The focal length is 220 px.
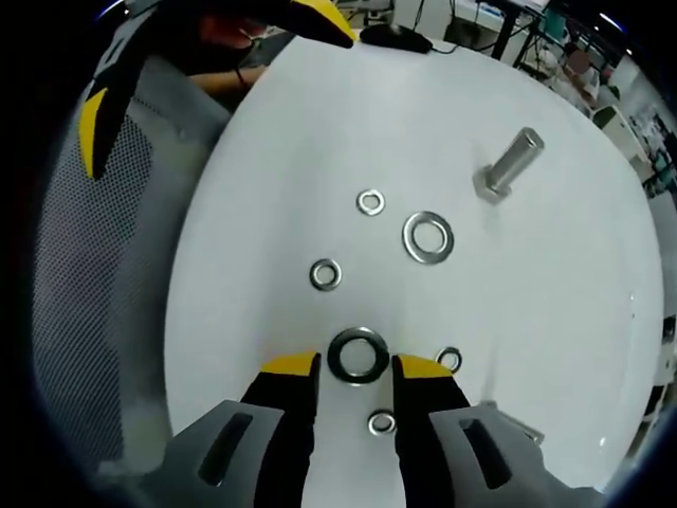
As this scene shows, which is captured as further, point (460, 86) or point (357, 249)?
point (460, 86)

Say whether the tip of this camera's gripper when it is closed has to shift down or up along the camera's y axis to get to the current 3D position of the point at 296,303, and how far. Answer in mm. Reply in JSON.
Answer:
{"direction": "up", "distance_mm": 35}

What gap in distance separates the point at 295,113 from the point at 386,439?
0.877ft

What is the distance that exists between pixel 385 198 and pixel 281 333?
11.0 cm

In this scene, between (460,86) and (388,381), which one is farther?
(460,86)

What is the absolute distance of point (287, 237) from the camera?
0.14 m

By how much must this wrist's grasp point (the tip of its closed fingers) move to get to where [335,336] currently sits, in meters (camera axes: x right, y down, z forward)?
(-0.011, -0.017, 0.000)

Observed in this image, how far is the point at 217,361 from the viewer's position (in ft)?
0.40

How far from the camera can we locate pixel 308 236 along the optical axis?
0.14 meters

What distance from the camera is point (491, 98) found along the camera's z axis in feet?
0.61

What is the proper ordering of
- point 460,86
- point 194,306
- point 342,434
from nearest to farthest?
point 342,434 → point 194,306 → point 460,86

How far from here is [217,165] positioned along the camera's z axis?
16.0cm

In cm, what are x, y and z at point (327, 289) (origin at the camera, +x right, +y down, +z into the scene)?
(-1.2, 1.8, 13.2)

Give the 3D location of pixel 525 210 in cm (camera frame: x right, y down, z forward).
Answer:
(15.2, -4.1, 14.4)

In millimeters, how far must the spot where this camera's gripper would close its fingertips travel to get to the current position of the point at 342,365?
8

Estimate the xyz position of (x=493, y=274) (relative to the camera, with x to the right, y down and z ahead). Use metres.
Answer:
(0.101, 0.011, 0.132)

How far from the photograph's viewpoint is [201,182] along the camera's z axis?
0.514 feet

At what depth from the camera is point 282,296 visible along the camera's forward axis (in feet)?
0.43

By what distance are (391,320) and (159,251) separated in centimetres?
19.2

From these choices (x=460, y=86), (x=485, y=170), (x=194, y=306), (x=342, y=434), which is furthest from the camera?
(x=460, y=86)

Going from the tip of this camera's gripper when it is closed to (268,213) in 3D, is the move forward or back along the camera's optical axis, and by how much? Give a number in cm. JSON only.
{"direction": "forward", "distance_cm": 2.1}

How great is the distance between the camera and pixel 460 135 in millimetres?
163

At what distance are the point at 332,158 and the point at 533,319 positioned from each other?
0.648 ft

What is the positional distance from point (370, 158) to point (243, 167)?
0.333 ft

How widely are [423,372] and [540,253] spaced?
0.15m

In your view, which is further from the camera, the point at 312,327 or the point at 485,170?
the point at 485,170

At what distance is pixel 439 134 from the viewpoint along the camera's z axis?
0.535ft
